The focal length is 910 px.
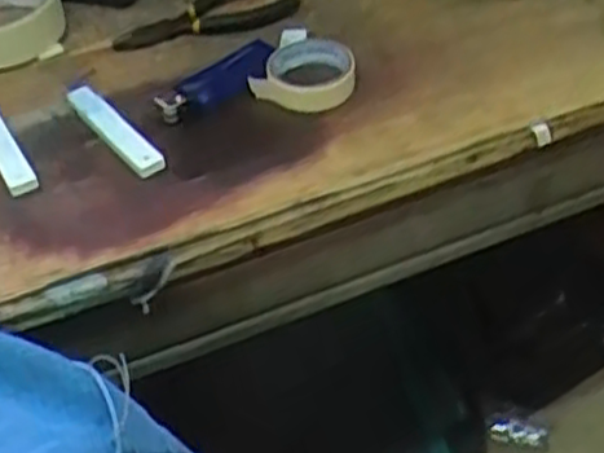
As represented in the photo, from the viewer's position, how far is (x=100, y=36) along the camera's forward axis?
0.56 m

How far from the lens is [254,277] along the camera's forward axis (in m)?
0.48

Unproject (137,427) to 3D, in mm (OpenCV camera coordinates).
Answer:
(-64, 78, 351)

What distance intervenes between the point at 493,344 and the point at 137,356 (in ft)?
2.66

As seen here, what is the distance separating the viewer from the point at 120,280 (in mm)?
425

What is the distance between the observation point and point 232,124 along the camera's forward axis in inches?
19.55

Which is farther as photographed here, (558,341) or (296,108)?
(558,341)

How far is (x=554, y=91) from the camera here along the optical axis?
493mm

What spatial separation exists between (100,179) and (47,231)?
0.04 metres

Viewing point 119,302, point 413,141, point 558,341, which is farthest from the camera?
point 558,341

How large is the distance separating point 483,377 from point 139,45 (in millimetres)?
801

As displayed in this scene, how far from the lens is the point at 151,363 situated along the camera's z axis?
49.0cm

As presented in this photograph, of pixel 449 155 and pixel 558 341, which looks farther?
pixel 558 341

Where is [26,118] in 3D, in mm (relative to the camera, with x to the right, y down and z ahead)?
(-154, -60, 503)

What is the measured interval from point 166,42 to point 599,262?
1.02m

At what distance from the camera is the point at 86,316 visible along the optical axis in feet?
1.41

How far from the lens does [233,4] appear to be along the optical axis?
57.0 centimetres

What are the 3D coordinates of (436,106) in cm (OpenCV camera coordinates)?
(7.3, -6.5, 49.4)

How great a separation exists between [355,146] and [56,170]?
0.16 metres

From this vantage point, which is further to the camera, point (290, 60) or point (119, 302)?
point (290, 60)

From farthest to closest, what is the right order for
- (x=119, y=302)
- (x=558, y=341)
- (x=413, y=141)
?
(x=558, y=341) > (x=413, y=141) > (x=119, y=302)

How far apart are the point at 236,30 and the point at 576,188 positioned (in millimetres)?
227

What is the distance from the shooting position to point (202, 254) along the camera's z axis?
435 millimetres
